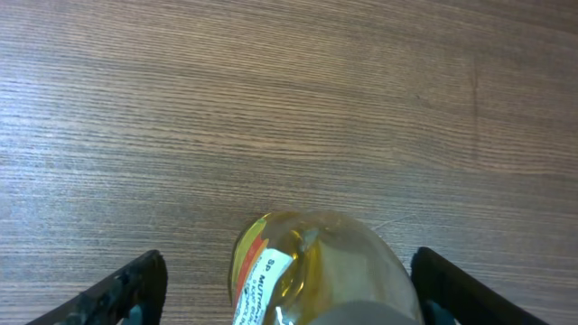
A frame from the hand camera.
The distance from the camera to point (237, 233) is 0.188 m.
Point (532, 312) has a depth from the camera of 0.219 m.
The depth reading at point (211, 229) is 0.186 m.
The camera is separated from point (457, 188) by 0.225 m.
